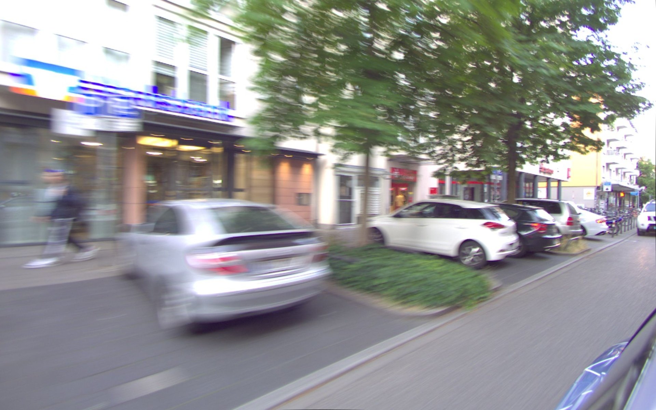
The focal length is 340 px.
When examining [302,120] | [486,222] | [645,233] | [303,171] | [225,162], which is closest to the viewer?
[302,120]

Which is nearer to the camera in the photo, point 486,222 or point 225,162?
point 486,222

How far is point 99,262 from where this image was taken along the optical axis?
6.65m

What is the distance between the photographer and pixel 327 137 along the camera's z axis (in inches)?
195

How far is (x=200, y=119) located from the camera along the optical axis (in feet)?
31.6

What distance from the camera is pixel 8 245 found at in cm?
797

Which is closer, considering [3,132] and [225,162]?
[3,132]

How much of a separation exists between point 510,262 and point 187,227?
299 inches

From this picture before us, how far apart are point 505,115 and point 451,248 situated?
4922mm

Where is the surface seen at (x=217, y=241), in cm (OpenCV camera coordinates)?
(-106, 39, 337)

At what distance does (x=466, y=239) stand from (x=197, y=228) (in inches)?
250

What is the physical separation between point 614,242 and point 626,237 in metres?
3.08

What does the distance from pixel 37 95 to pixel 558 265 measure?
39.8ft

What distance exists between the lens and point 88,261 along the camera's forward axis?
669cm

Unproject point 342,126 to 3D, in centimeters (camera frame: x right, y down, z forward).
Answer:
(27, -106, 497)

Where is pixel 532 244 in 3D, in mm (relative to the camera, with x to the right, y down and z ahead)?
(5457, 1086, 8876)

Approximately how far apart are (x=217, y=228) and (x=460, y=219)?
6.08 m

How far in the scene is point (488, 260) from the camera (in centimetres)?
741

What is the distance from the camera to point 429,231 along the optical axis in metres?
8.31

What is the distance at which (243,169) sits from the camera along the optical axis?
12.5 metres

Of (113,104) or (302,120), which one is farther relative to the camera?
(113,104)

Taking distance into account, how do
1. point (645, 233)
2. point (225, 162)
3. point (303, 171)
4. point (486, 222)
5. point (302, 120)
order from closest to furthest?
point (302, 120)
point (486, 222)
point (225, 162)
point (303, 171)
point (645, 233)

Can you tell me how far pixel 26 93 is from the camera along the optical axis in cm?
704
